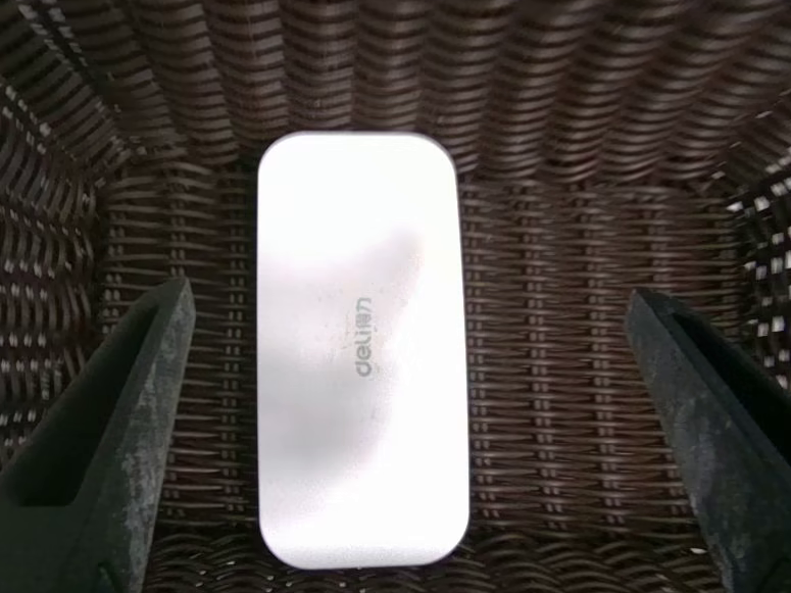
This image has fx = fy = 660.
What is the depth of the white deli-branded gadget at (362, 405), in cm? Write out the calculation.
True size ≈ 13.2 cm
Opposite edges: (360, 132), (364, 566)
Size in the image = √((364 − 360)² + (566 − 132)²) = 434 px
Distance from the camera = focal length × true size ÷ size in the image = 660 × 13.2 ÷ 434 = 20.1 cm
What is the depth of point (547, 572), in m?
0.20
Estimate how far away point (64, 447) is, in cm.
8.4
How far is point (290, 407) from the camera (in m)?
0.19
